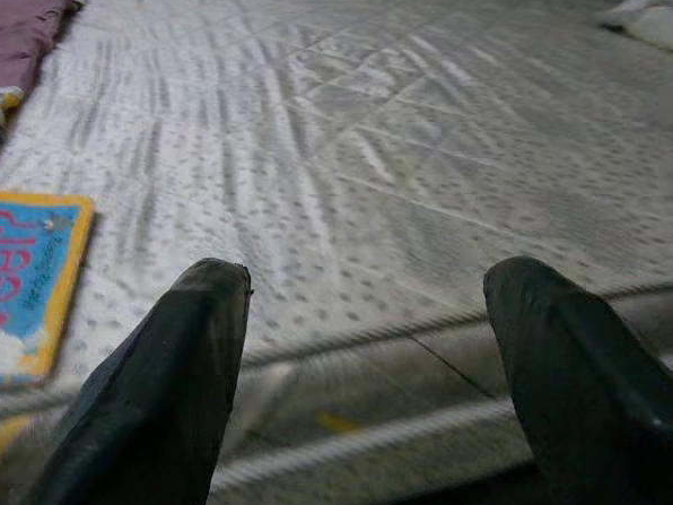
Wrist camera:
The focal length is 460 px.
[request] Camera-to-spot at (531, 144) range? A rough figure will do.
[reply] about 494 millimeters
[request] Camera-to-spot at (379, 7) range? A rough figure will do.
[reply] about 879 millimeters
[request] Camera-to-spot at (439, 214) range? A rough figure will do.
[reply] about 391 millimeters
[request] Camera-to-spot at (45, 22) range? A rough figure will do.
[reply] about 674 millimeters
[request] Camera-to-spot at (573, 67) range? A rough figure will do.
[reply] about 684 millimeters
